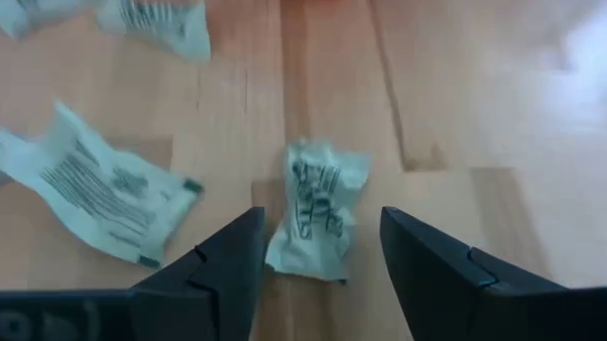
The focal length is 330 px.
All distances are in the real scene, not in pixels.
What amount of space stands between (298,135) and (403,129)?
0.04 metres

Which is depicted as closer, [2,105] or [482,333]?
[482,333]

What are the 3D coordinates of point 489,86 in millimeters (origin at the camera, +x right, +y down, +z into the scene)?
(80, -36, 142)

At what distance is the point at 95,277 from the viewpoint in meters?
0.11

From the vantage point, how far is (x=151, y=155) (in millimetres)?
124

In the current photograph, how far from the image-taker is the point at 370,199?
0.392 feet

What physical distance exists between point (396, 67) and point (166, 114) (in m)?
0.10

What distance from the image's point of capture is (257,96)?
0.448 ft

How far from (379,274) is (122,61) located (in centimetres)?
13.7

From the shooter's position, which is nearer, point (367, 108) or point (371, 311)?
point (371, 311)

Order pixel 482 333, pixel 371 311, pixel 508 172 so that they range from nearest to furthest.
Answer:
pixel 482 333 < pixel 371 311 < pixel 508 172

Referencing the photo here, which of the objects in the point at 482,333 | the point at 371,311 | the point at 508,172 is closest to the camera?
the point at 482,333

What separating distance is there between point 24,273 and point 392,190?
0.13 metres

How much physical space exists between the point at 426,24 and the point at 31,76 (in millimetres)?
178

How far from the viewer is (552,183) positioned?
0.12 metres

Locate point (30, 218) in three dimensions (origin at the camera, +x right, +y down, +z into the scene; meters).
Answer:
(-0.096, 0.017, 0.113)

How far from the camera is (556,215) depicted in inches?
4.68

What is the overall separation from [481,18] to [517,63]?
1.14 inches

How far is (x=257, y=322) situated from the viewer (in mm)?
102

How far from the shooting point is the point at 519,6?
0.16m

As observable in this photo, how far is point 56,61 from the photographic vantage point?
14.2 cm

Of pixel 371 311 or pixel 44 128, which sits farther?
pixel 44 128

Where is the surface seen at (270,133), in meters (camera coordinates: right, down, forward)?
(-0.013, -0.014, 0.130)
